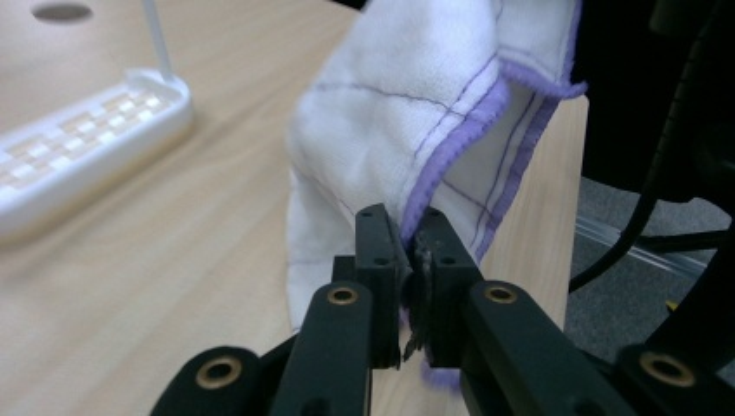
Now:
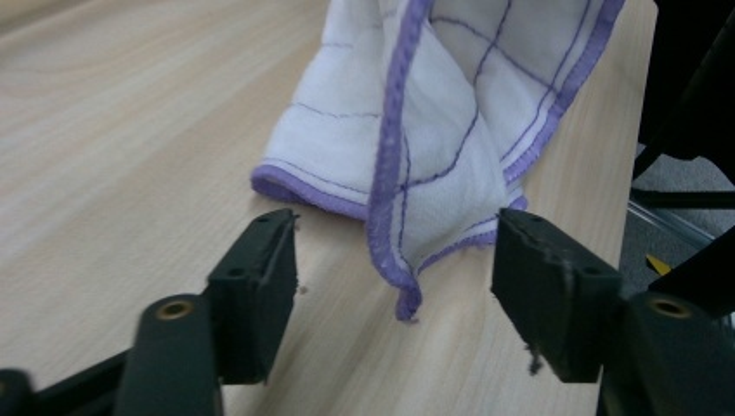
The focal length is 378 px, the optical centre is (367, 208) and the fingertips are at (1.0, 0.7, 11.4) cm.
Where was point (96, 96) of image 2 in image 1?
[142, 254]
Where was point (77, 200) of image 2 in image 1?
[132, 338]
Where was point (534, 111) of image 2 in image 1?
[474, 230]
